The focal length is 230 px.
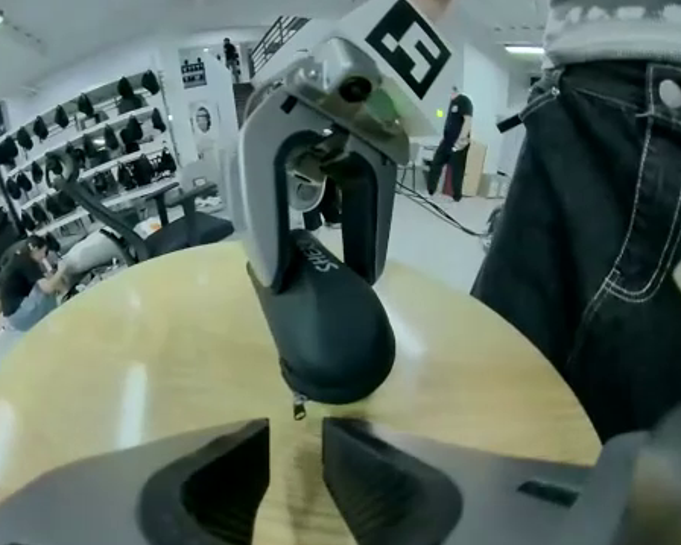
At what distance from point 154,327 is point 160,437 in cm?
11.0

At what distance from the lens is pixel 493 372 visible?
147mm

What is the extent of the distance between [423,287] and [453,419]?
0.134 meters

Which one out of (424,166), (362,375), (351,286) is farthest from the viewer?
(424,166)

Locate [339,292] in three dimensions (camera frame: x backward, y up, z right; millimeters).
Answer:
(-120, -10, 0)

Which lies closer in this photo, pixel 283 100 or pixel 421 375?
pixel 283 100

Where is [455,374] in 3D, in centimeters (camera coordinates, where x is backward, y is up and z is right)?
(-14.5, -6.7, 8.2)

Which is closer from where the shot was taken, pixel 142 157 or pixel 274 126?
pixel 274 126

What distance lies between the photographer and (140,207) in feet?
6.364

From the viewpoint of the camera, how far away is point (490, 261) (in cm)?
28.3

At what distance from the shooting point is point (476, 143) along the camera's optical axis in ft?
10.461

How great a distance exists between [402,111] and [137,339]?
0.274m

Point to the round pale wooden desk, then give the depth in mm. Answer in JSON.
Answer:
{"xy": [111, 380], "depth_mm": 108}

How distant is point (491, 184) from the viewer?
3.614 m

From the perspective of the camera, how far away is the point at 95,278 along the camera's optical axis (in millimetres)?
1302

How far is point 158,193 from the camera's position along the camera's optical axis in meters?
1.124

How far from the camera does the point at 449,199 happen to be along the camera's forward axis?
3.439 m

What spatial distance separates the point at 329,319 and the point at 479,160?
4360 millimetres
